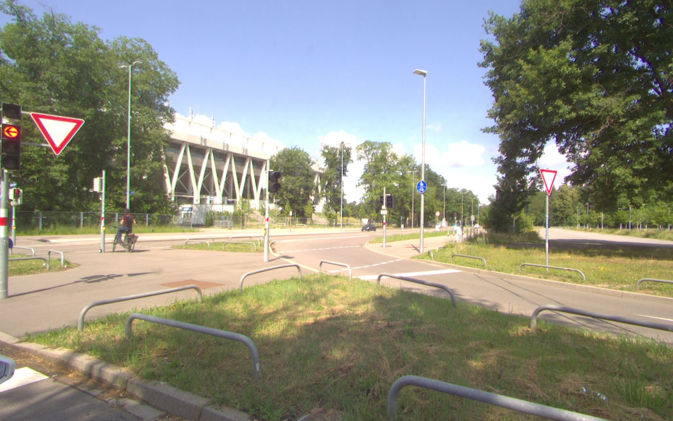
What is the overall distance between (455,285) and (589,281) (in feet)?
12.0

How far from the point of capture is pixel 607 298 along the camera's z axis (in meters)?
7.87

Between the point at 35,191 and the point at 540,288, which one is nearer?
the point at 540,288

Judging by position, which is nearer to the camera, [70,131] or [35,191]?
[70,131]

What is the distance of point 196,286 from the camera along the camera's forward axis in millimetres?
8305

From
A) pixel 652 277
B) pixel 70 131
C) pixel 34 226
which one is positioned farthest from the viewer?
pixel 34 226

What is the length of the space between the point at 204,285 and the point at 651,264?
50.6 ft

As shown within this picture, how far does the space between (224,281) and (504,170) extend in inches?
579

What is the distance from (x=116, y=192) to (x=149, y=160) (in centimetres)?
507

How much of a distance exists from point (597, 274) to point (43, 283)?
14.3 m

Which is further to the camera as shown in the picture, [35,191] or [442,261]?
[35,191]

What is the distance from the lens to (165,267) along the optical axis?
1114 cm

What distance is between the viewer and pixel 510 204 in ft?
104

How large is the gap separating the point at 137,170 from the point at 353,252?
35428 millimetres

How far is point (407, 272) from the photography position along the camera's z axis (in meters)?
11.6

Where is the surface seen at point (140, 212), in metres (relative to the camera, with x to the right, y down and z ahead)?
(-23.92, 0.18, 45.86)

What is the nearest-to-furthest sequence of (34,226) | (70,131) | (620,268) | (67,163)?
(70,131), (620,268), (34,226), (67,163)

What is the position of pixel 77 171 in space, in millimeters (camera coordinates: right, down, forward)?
(-28494, -4149, 41433)

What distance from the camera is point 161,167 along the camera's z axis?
1834 inches

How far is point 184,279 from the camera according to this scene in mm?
9081

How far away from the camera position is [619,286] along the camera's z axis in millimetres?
8860

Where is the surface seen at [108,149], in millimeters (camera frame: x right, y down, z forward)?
(-30951, -7935, 51005)

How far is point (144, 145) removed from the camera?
48.9 metres
